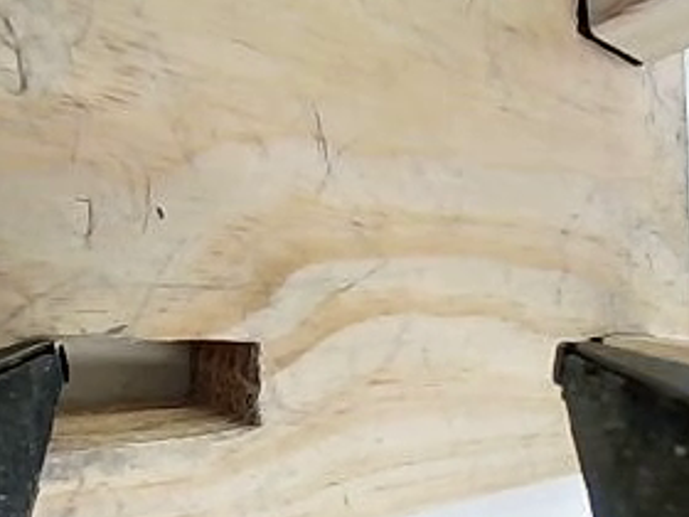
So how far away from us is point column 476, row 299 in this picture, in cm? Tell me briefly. 16.7 centimeters or so.
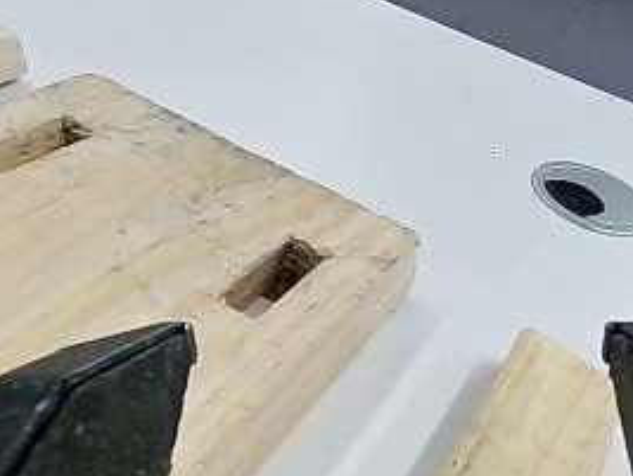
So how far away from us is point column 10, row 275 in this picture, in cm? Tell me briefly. 18.9 centimeters or so.
